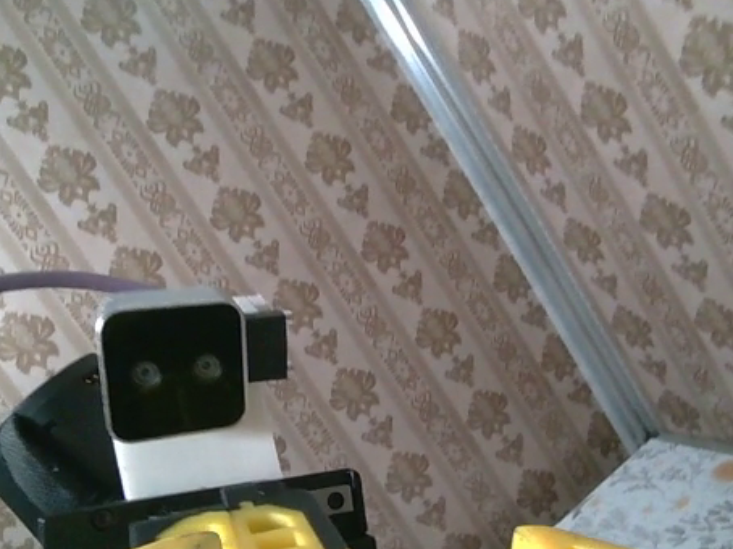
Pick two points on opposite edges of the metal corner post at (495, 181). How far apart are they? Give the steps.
Real span: about 5.3 cm
Opposite edges: (479, 191), (514, 170)
Span in pixels = sqrt((514 - 479)^2 + (191 - 170)^2) = 41 px
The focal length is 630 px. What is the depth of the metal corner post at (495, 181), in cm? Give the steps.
Depth = focal length * real span / span in pixels = 630 * 5.3 / 41 = 81.4 cm
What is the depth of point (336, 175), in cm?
82.2
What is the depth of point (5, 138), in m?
0.71
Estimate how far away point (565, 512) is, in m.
0.91
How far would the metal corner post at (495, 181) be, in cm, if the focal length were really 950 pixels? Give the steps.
Depth = focal length * real span / span in pixels = 950 * 5.3 / 41 = 122.8 cm
